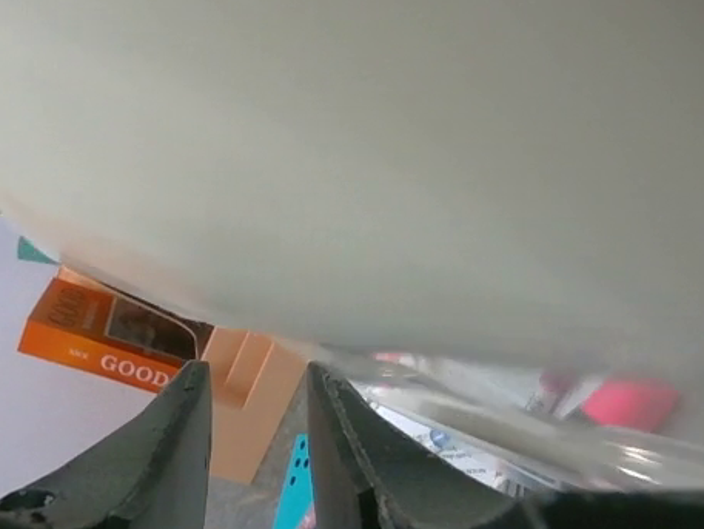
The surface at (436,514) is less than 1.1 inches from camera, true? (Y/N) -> N
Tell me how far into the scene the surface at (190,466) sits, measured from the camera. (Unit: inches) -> approximately 3.9 inches
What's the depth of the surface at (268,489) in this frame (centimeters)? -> approximately 63.3 centimeters
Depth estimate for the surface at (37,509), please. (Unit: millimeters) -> approximately 63 millimeters
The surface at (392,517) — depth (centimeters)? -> approximately 6.3 centimeters
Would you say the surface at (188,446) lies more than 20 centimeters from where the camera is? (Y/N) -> N
